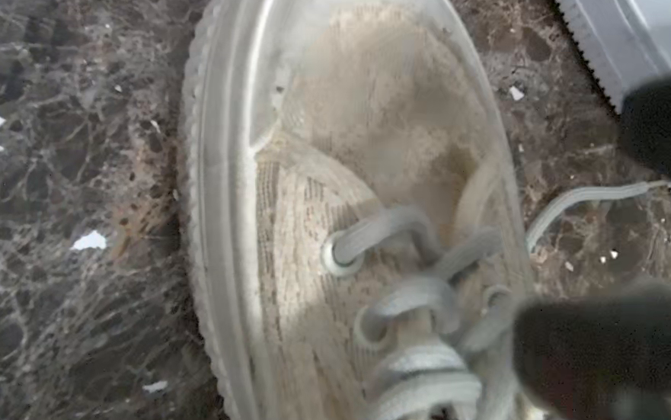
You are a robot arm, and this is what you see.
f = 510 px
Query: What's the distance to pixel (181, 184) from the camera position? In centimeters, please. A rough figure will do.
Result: about 15 cm
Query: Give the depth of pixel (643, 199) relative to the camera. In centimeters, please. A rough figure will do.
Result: about 24 cm
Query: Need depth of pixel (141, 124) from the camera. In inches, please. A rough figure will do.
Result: about 6 in
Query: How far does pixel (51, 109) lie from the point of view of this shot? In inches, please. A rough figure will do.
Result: about 6 in
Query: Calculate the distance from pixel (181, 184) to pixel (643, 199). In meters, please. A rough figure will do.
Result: about 0.21 m
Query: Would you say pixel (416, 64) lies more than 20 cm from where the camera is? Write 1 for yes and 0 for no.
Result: 0
